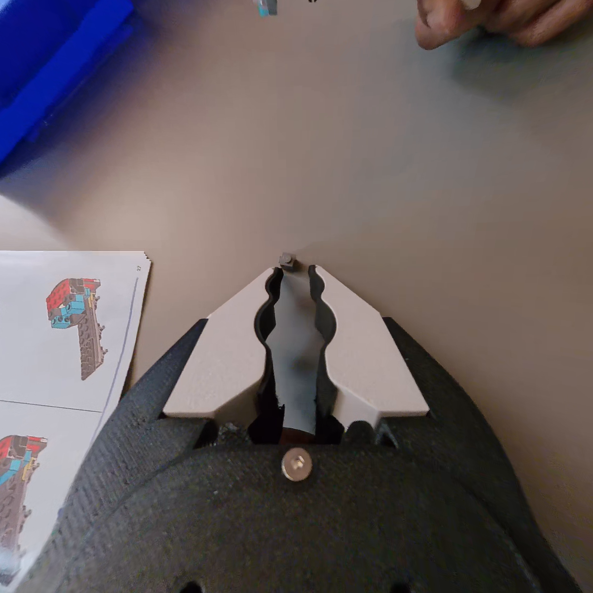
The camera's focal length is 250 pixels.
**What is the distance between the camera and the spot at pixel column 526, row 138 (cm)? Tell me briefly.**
Around 15.8 cm.

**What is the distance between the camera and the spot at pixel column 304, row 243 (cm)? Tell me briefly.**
Around 15.9 cm.

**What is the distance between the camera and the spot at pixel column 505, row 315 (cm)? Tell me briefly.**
Around 14.0 cm.

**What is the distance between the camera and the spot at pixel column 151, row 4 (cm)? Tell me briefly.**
Around 21.0 cm.

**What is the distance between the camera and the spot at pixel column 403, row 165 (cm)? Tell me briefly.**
Around 16.3 cm.

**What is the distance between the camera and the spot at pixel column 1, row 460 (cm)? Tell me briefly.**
Around 13.5 cm.

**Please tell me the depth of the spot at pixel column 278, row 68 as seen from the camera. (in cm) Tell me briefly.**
18.6 cm or so.

